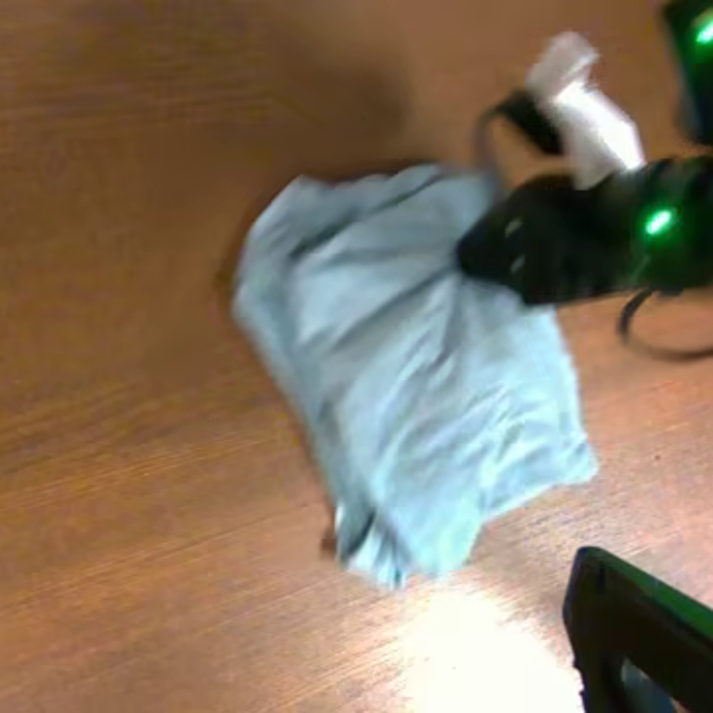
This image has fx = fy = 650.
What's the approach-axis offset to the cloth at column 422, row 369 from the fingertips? 27.5 centimeters.
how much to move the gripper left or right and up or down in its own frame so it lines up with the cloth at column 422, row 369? Right by 9.0 centimeters, down by 10.6 centimeters.
